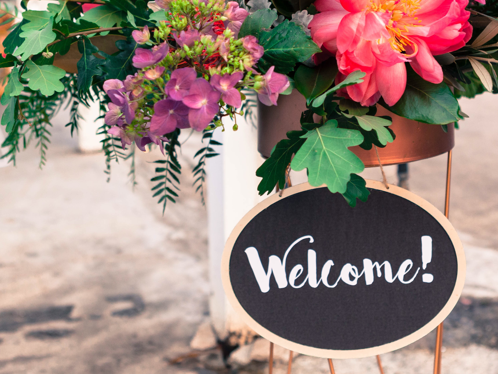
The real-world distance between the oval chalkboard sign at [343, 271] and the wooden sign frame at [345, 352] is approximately 9.5 centimetres.
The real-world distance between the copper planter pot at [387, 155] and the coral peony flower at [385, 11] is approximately 17.6 centimetres.
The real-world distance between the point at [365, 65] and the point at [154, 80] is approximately 18.6 centimetres.
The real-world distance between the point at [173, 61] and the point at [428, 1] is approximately 23.6 centimetres.
